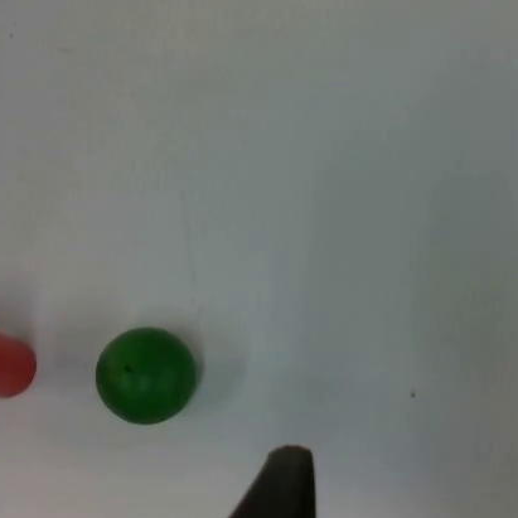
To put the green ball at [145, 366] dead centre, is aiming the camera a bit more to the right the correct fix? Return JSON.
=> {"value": "no"}
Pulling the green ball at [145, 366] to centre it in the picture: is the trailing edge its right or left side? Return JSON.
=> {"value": "left"}
